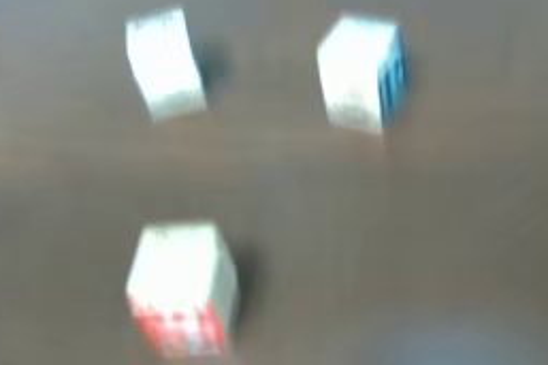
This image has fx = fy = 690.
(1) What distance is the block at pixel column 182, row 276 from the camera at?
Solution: 245 millimetres.
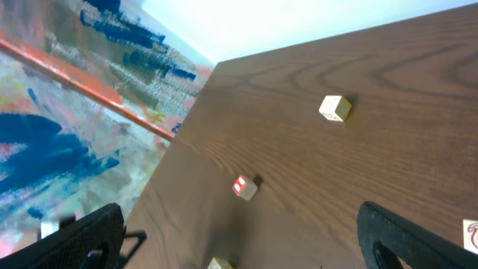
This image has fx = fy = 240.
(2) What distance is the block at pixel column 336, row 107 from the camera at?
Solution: 361 millimetres.
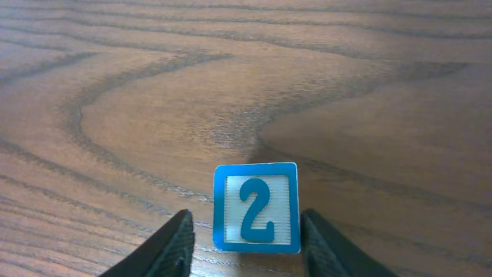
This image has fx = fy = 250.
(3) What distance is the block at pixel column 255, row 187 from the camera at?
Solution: 85 millimetres.
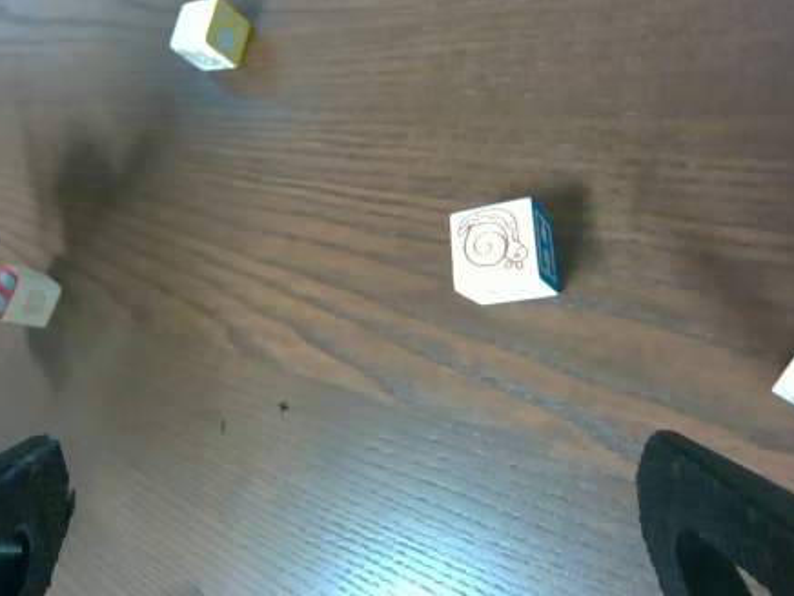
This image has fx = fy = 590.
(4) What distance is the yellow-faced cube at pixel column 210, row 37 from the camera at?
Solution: 336 millimetres.
